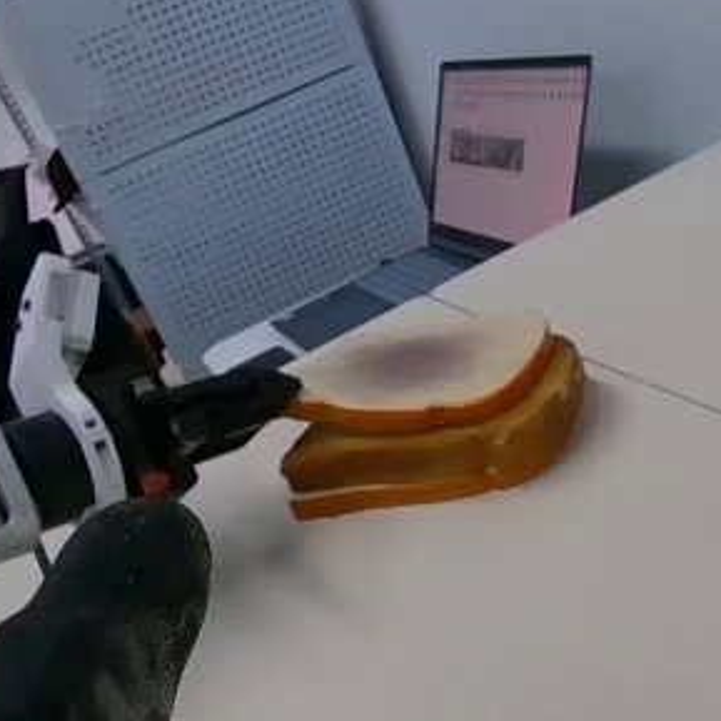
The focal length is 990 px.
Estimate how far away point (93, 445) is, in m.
0.391
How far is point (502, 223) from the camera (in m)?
1.112
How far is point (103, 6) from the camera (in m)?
1.328
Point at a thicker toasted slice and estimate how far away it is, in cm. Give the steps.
Location: (340, 472)
Edge pixels: (292, 500), (583, 395)
Size in pixels = sqrt((583 - 292)^2 + (500 - 395)^2) = 309 px
True size: about 14.7 cm
Depth = focal length * true size / size in pixels = 990 * 14.7 / 309 = 47.1 cm
